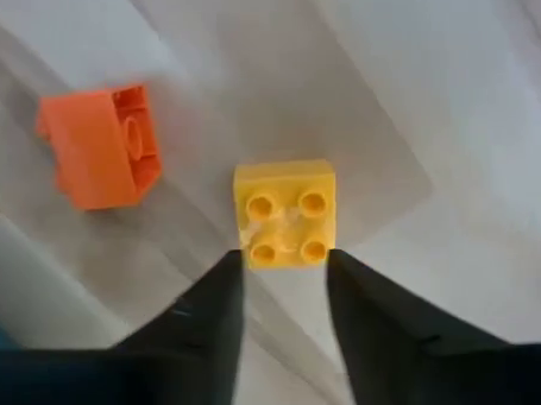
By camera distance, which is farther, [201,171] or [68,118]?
[201,171]

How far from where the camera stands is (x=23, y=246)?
14.9 centimetres

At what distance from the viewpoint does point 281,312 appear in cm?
16.5

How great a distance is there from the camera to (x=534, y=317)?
0.562 ft

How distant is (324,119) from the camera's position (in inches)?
5.40

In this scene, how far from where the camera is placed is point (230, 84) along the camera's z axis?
0.132 metres

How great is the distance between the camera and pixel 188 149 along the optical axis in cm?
13.8

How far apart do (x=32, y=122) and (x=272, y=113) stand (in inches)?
3.33

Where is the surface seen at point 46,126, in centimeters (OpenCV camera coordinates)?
(-6.1, -2.1, 10.4)

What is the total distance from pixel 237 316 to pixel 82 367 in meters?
0.052

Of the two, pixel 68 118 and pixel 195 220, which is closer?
pixel 68 118

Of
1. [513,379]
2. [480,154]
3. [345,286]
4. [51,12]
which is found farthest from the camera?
[480,154]

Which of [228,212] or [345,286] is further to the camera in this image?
[228,212]

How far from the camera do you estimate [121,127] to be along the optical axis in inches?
4.18

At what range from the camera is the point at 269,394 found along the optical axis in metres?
0.181

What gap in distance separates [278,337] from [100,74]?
0.127 m

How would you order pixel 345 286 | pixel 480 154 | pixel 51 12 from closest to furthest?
pixel 345 286 → pixel 51 12 → pixel 480 154

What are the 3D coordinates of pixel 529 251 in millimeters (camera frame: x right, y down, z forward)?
(105, 20, 159)

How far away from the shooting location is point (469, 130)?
0.141m

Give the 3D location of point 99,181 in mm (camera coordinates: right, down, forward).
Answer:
(-49, -6, 108)

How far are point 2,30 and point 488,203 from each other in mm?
183

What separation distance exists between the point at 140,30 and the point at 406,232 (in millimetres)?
121

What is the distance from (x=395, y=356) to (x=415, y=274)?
101 millimetres
